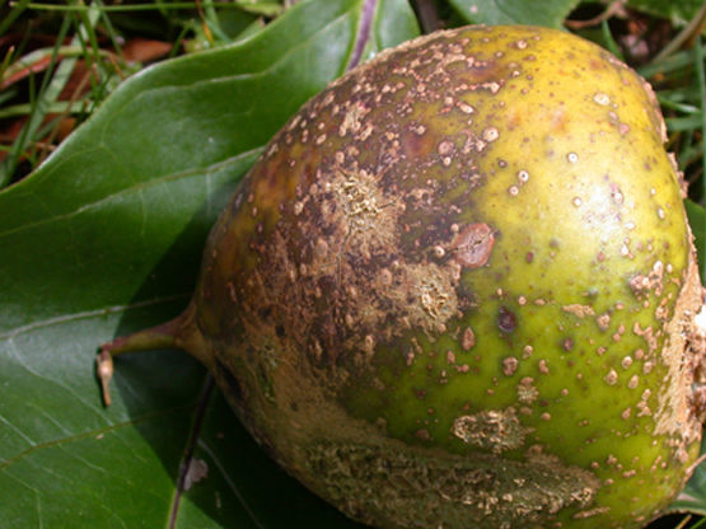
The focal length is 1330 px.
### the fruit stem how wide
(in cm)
0.3 centimeters

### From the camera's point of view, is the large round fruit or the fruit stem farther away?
the fruit stem

